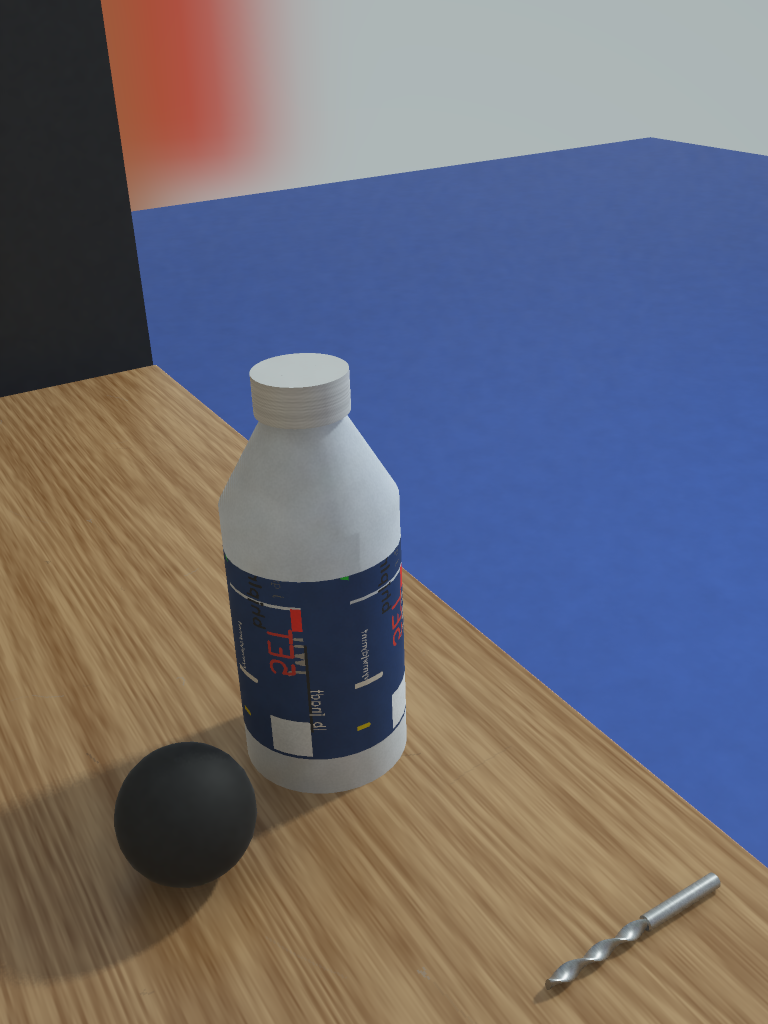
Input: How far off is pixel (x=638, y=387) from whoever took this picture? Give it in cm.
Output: 261.6 cm
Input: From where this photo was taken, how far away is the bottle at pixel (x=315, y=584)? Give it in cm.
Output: 31.7 cm
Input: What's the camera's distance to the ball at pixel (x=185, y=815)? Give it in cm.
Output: 29.9 cm
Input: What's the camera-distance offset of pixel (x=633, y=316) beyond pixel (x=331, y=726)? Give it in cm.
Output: 278.0 cm
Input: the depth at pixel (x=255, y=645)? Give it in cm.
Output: 33.5 cm
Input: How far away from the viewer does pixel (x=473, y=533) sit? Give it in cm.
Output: 198.4 cm
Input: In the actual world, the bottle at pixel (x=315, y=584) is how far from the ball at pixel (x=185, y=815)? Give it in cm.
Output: 7.6 cm
